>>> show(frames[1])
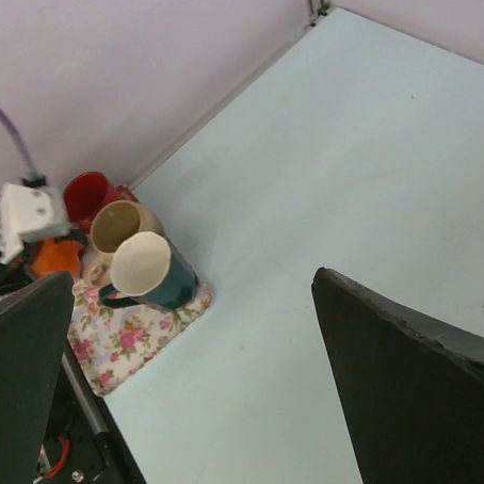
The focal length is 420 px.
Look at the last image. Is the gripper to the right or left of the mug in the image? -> Right
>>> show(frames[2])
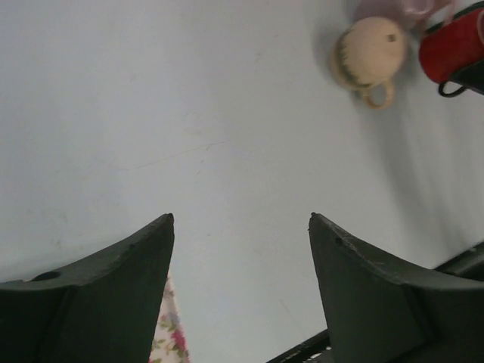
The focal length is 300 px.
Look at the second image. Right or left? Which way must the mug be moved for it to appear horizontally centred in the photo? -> Left
